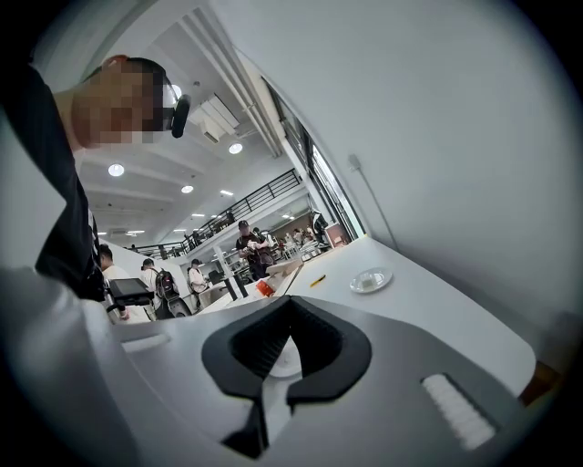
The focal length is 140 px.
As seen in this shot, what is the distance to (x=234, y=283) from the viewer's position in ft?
3.26

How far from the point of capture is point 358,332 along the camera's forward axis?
0.06 metres

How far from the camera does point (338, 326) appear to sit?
63mm

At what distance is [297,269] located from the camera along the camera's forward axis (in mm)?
1128

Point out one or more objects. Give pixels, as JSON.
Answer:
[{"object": "plate", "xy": [282, 357]}]

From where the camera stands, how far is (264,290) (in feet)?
3.35

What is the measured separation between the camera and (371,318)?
66 mm

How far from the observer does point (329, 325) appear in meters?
0.07

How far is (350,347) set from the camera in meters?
0.05
